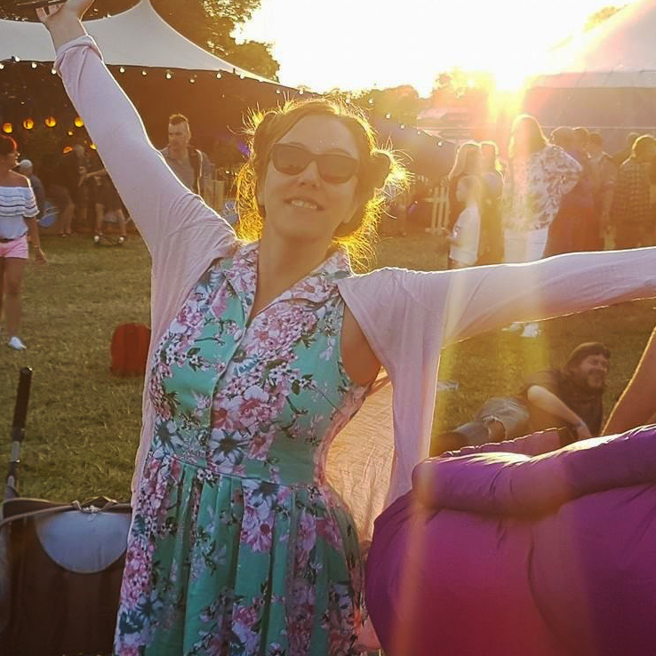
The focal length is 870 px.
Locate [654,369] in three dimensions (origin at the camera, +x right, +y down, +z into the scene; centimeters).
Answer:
(79, 10, 211)

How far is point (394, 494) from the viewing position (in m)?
2.04

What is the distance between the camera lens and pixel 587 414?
532 centimetres

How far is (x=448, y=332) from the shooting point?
1927 mm

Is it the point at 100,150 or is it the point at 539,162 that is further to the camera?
the point at 539,162

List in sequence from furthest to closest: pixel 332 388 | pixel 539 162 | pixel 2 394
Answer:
pixel 539 162 → pixel 2 394 → pixel 332 388

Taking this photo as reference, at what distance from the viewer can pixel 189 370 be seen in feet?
6.62

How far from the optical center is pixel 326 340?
201 centimetres

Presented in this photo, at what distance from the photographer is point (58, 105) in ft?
75.0

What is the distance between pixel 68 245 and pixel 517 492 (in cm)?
1553

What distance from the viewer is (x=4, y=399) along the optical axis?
672cm

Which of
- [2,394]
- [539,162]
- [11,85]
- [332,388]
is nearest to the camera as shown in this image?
[332,388]

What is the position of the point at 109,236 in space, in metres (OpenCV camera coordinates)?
(-4.18, -1.75, 16.70)

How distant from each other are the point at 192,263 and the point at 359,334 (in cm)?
49

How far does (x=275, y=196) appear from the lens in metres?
2.15

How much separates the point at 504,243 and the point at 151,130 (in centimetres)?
1776

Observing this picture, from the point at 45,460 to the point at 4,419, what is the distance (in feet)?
3.13

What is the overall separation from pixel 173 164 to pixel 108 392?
2.56 m

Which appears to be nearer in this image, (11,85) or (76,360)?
(76,360)

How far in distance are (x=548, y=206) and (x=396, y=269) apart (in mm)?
7289

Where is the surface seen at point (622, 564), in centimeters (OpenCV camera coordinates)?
(38, 31, 114)

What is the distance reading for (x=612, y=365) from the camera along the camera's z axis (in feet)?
28.4

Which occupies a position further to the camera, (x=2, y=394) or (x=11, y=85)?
(x=11, y=85)
